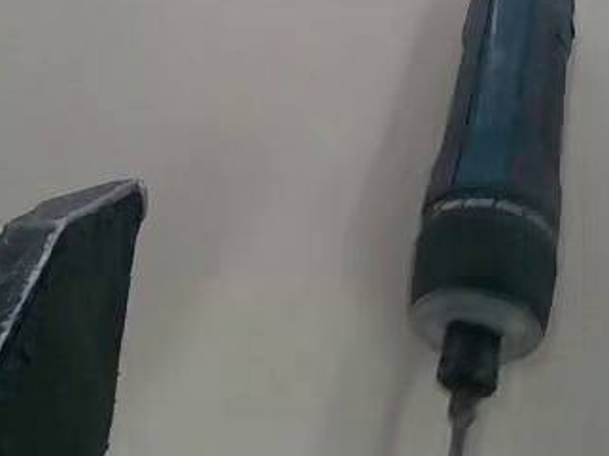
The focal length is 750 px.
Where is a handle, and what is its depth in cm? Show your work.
Pixel: (496, 146)
Edge pixels: (446, 139), (558, 155)
Size in pixels = sqrt((558 - 446)**2 + (155 - 139)**2) = 113 px
Real size ~ 3.0 cm
Distance = focal length * real size / size in pixels = 750 * 3.0 / 113 = 19.9 cm
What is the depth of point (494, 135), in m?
0.197
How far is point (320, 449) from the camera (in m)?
0.178
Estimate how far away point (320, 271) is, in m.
0.210
